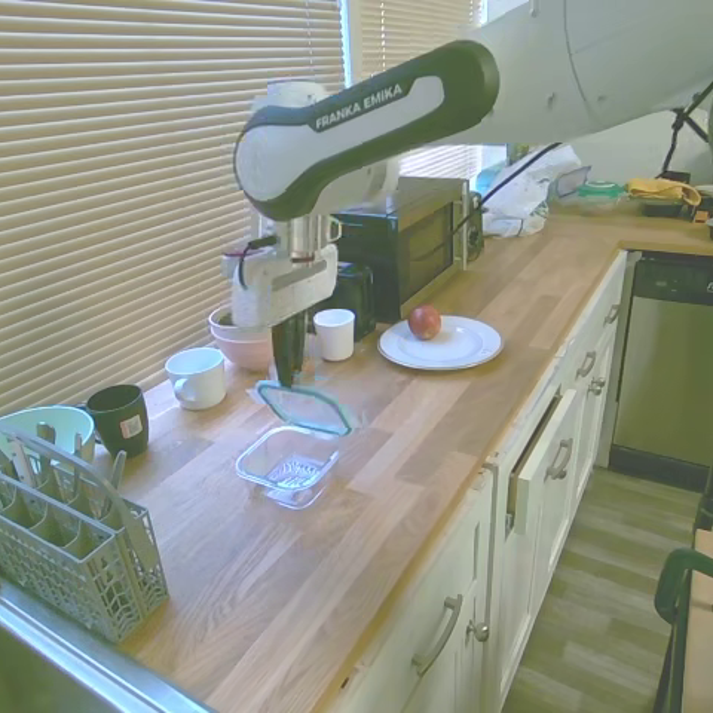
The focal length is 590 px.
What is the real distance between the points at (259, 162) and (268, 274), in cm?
14.4
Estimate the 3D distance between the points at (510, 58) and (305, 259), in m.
0.33
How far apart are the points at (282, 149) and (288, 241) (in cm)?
16.1
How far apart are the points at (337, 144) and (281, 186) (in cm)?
6.7
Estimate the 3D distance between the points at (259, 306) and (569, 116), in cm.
35.5
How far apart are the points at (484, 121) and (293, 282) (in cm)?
32.1
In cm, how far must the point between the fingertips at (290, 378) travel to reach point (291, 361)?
3.4
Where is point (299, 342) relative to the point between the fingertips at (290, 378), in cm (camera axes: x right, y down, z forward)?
1.3, -4.6, -1.7
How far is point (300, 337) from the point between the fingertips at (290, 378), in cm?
5.6
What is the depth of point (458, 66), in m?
0.43
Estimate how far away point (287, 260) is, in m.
0.67
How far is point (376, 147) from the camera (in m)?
0.47
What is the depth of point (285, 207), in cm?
53.7
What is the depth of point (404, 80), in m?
0.45
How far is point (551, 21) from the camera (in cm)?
41.2
